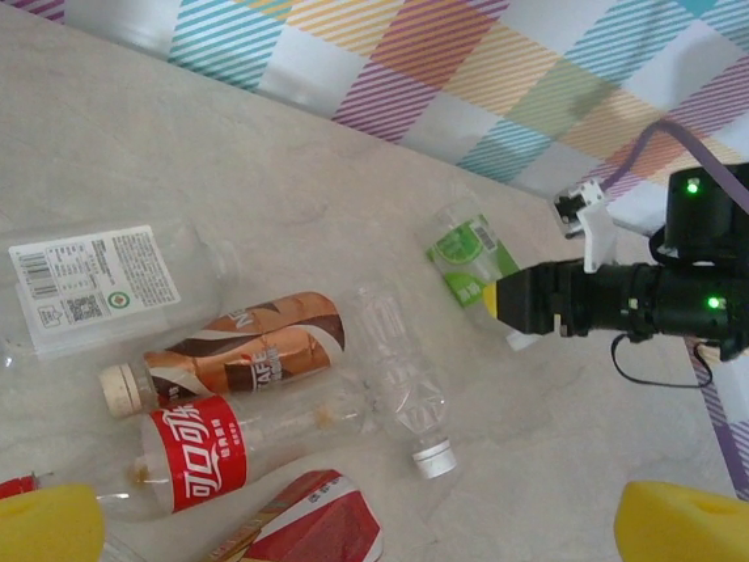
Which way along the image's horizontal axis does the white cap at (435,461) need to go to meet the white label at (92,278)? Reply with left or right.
Left
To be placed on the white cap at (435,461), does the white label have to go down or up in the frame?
Down
